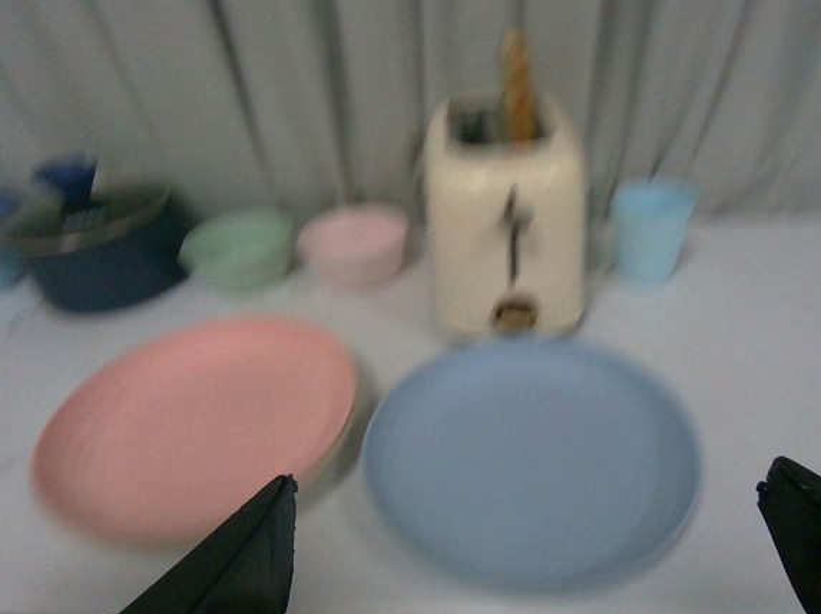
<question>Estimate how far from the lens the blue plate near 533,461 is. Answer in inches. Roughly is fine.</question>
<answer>Its depth is about 16 in.</answer>
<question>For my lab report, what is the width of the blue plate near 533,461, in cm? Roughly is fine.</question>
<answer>Approximately 22 cm.</answer>
